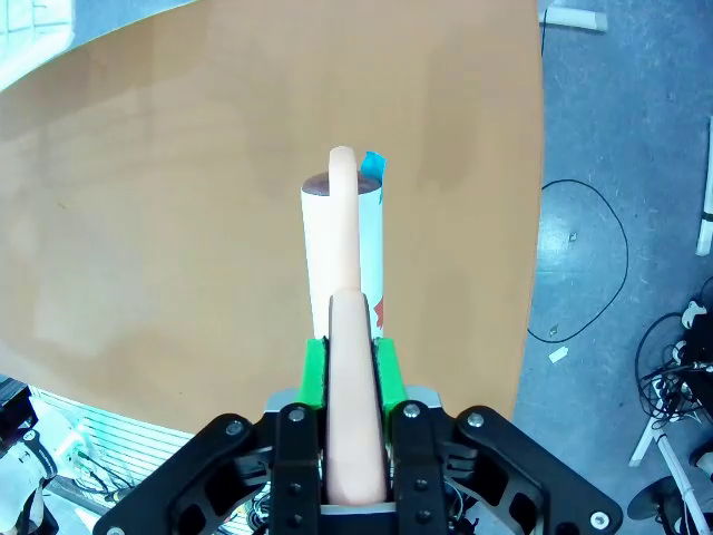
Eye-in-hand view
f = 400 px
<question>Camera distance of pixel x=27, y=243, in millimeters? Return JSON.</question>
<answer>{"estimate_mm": 537}</answer>
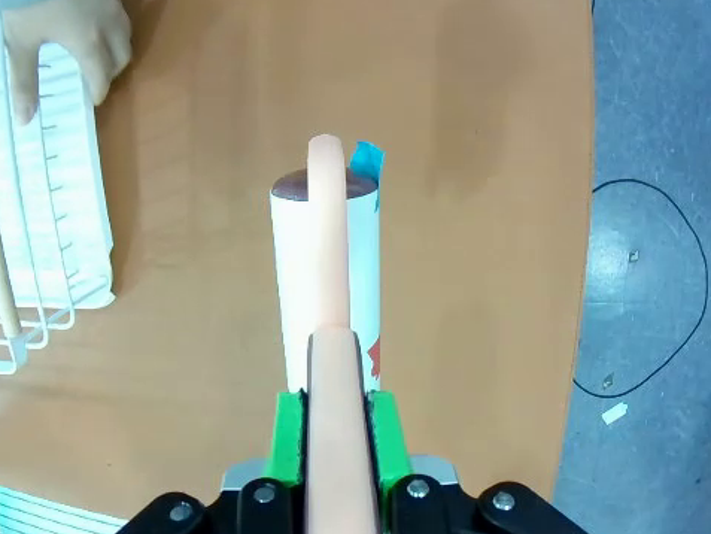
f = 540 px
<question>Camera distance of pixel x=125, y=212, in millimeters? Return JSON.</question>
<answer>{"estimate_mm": 450}</answer>
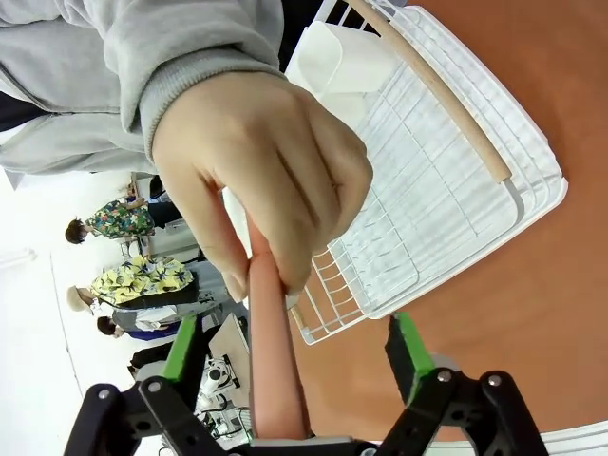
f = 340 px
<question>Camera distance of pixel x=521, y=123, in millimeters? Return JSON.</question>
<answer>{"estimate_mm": 301}</answer>
